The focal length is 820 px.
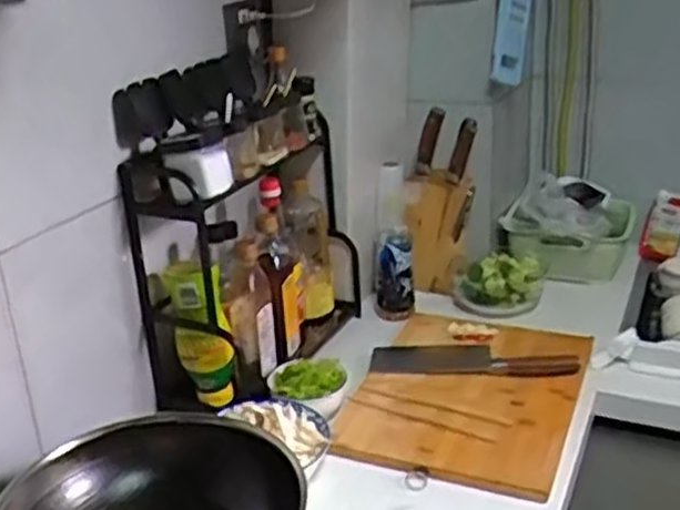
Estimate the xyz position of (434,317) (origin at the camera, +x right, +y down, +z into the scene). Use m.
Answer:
(0.162, 0.108, 1.414)

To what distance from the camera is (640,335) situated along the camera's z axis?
1.284 metres

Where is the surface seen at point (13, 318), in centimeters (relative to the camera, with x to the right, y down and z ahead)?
(-37.7, 7.4, 93.7)

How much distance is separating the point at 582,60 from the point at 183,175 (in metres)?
0.794

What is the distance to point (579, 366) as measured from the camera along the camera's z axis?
1212 millimetres

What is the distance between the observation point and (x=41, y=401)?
3.269ft

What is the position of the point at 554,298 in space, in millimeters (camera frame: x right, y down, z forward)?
(362, 74, 1398)

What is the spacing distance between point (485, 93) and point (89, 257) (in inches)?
28.62

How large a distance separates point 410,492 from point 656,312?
0.628 meters

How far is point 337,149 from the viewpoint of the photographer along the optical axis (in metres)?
1.321

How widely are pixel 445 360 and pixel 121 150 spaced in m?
0.618

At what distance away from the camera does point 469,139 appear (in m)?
1.381

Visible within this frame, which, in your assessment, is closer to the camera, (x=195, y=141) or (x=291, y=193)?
(x=195, y=141)

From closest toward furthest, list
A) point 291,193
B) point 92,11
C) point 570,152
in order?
1. point 92,11
2. point 291,193
3. point 570,152

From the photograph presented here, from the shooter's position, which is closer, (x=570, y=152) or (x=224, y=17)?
(x=224, y=17)

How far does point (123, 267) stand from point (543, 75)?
0.843 meters

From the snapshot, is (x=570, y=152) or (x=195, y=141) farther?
(x=570, y=152)

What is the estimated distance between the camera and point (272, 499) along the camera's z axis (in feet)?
2.804

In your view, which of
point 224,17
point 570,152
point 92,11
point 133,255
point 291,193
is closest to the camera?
point 92,11

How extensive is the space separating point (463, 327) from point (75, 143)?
69.0cm

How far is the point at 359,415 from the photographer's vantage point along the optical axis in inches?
45.06

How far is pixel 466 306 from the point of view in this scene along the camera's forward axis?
1.444 metres

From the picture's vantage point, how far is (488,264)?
4.671ft
